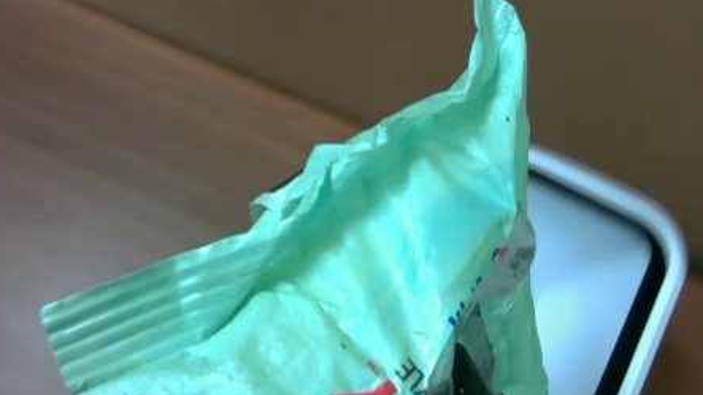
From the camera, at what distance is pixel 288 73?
0.298 metres

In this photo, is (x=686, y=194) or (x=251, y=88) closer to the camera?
(x=686, y=194)

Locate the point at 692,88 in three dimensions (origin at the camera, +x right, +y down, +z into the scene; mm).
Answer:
(129, -41, 180)

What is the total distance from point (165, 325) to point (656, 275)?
171 mm

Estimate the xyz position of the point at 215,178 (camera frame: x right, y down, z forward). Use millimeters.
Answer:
(-74, -11, 292)

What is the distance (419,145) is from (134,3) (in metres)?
0.290

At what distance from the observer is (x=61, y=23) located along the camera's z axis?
35.0cm

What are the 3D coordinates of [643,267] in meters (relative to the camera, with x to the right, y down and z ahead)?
(0.107, 0.026, 0.178)

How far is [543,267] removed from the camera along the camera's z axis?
180 millimetres

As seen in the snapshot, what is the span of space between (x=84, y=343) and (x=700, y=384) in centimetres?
27.9

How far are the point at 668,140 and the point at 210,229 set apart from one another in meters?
0.222

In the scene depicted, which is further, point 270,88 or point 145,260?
point 270,88

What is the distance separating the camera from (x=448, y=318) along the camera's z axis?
7.5 cm

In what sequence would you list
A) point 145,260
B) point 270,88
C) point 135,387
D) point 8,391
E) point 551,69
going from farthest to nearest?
point 270,88 > point 145,260 > point 8,391 > point 551,69 > point 135,387

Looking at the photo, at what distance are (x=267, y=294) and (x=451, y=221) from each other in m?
0.030

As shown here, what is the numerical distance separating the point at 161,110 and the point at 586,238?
0.248 m

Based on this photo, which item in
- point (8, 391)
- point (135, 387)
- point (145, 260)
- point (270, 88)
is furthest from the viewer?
point (270, 88)

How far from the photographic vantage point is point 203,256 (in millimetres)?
77

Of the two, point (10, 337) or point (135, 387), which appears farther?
point (10, 337)

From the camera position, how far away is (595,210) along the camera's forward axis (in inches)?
7.36

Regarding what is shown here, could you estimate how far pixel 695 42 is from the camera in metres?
0.167

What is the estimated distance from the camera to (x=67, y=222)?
0.895 ft

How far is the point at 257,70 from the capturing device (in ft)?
1.020
